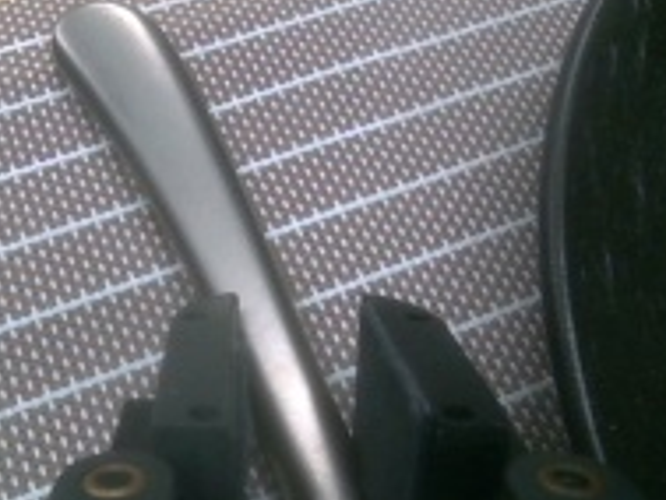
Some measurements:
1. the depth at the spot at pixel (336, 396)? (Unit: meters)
~0.098 meters
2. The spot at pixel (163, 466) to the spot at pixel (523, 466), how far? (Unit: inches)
~1.3 inches
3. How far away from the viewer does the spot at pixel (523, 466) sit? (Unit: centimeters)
~7.1 centimeters
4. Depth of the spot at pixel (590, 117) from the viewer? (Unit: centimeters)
~11.3 centimeters
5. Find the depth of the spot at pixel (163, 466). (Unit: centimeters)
~6.6 centimeters
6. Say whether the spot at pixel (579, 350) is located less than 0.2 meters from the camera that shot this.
yep
